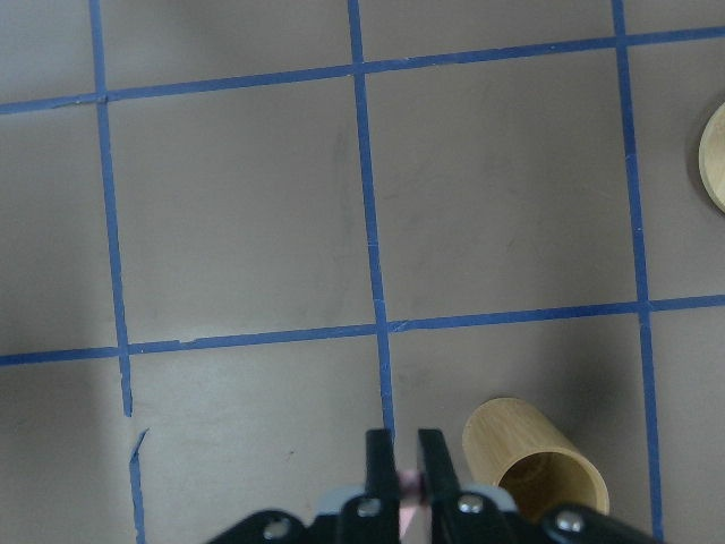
does the spot at (600, 515) sit closer to the lens than the spot at (593, 428) does
Yes.
If you measured straight from the spot at (322, 272) to the spot at (690, 346) with a ruler, what would you get? Round it.
34 centimeters.
So how far away from us is the spot at (460, 436) in this picture? Round it.
48 centimeters.
In this photo, does the spot at (322, 272) lie less than 38 centimeters from the point the shot was taken from?
No.
Tell me the distance from the camera to the spot at (101, 48). Round it.
49 centimeters.
What's the z-distance of the spot at (488, 257) from the camera? Round it.
48 centimeters.
Could you work out the distance between the spot at (488, 257) and the spot at (460, 436)? Round it.
17 centimeters.
